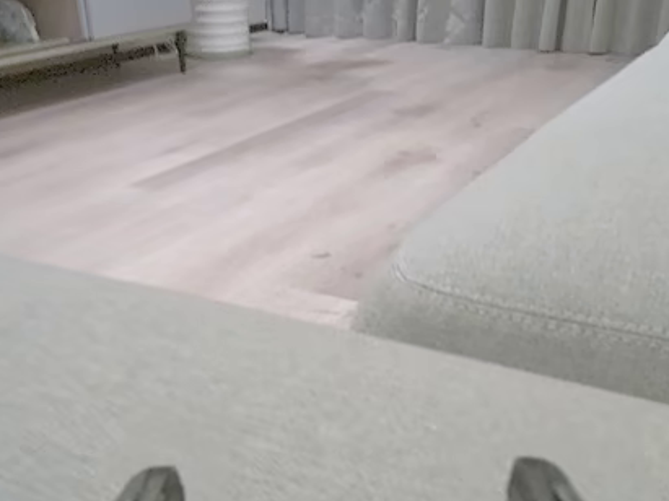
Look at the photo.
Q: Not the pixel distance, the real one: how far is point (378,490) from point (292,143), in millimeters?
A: 1973 mm
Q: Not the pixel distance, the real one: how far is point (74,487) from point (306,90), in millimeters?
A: 2652 mm
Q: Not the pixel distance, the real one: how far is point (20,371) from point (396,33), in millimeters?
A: 3744 mm
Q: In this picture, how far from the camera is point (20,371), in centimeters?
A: 28.0 cm
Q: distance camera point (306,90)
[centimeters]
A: 280.0 cm
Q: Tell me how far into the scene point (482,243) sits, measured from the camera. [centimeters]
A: 49.5 cm
